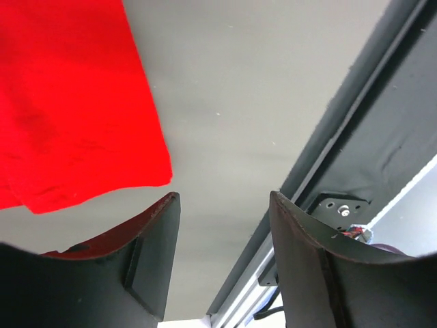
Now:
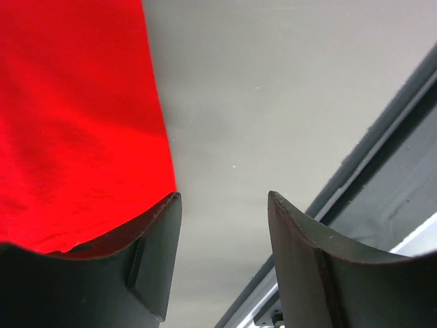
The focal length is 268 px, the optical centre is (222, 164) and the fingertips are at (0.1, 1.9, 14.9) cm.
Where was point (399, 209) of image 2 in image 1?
[392, 156]
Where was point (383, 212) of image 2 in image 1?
[376, 160]
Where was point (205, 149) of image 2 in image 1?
[189, 98]
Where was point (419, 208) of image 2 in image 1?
[413, 155]
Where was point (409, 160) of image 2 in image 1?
[397, 102]
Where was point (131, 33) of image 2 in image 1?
out of view
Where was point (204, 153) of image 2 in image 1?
[188, 102]
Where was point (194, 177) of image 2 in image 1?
[181, 126]
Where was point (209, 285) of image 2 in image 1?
[209, 246]
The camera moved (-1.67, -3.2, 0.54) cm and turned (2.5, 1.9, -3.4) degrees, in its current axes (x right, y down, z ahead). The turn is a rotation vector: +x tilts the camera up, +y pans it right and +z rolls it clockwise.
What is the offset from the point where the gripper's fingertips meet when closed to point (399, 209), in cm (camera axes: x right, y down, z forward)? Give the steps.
In image 1: (392, 156)
Lens distortion: small
Corrected for the turn = (392, 156) rotated by (-2.5, -1.9, 3.4) degrees = (380, 177)
Disparity in y = 177 - 209 = -32 px
Pixels from centre = 177 - 164 = 13 px
Depth = (focal length * move down - pixels from centre * move ahead) / disparity = (268 * (-3.2) - 13 * 0.54) / (-32) = (-857.6 - 7.02) / (-32) = -864.62 / (-32) = 27.0 cm
Right of the camera ~ 18.2 cm
Down from the camera ~ 4.6 cm
Offset = (right, down, depth) - fingertips = (18.2, 4.6, 27.0) - (0.1, 1.9, 14.9) = (18.1, 2.7, 12.1) cm
Would closing now pinch that exact spot? no
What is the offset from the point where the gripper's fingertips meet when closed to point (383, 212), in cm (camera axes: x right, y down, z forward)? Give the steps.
In image 1: (376, 160)
Lens distortion: small
Corrected for the turn = (376, 160) rotated by (-2.5, -1.9, 3.4) degrees = (364, 180)
Disparity in y = 180 - 212 = -32 px
Pixels from centre = 180 - 164 = 16 px
Depth = (focal length * move down - pixels from centre * move ahead) / disparity = (268 * (-3.2) - 16 * 0.54) / (-32) = (-857.6 - 8.64) / (-32) = -866.24 / (-32) = 27.1 cm
Right of the camera ~ 16.6 cm
Down from the camera ~ 4.9 cm
Offset = (right, down, depth) - fingertips = (16.6, 4.9, 27.1) - (0.1, 1.9, 14.9) = (16.5, 3.0, 12.2) cm
Would closing now pinch that exact spot? no
